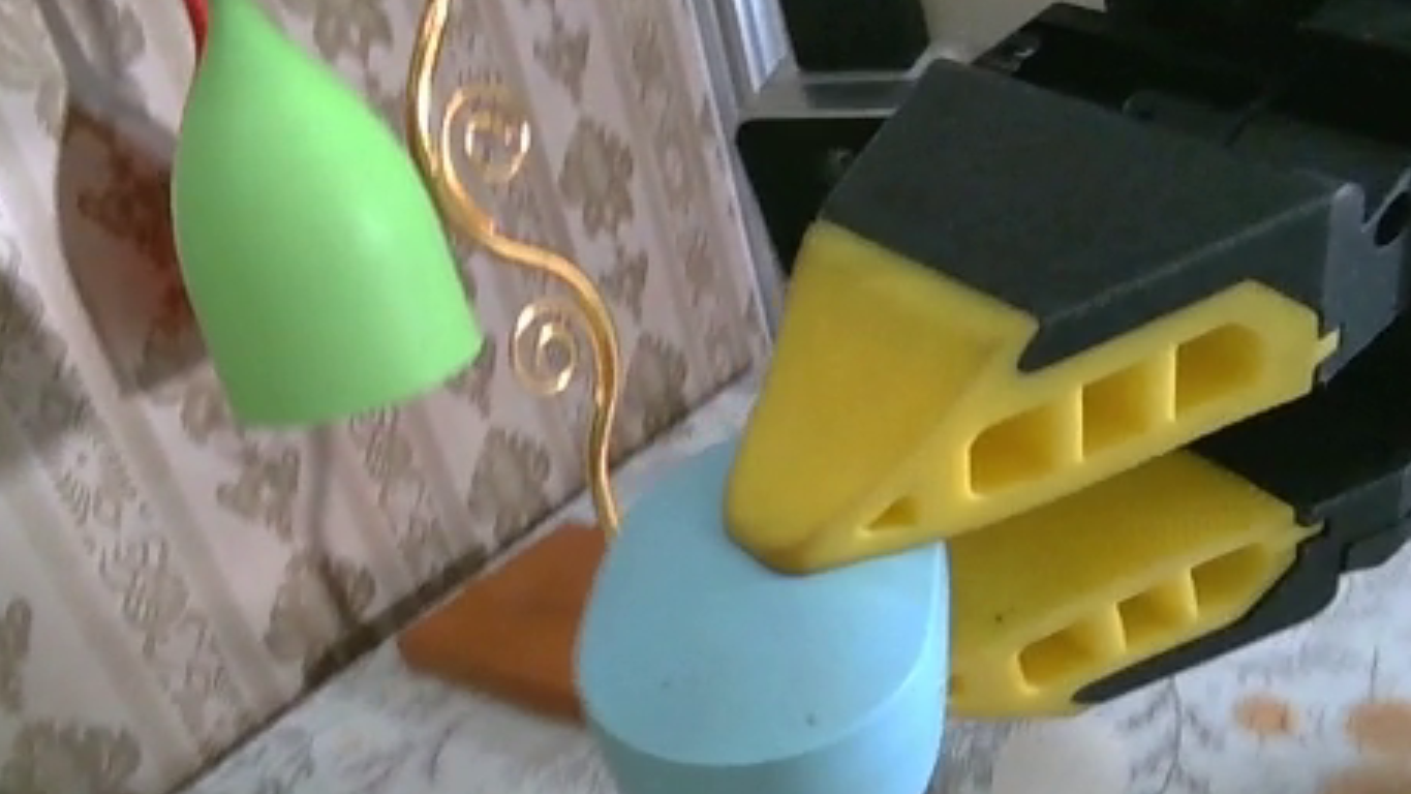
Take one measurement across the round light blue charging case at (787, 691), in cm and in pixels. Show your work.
Physical size ≈ 4.2 cm
Endpoints: (590, 595), (933, 762)
Size in the image = √((933 − 590)² + (762 − 595)²) = 381 px
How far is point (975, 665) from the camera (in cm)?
15.4
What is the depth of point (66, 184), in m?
0.486
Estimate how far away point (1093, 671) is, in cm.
16.0
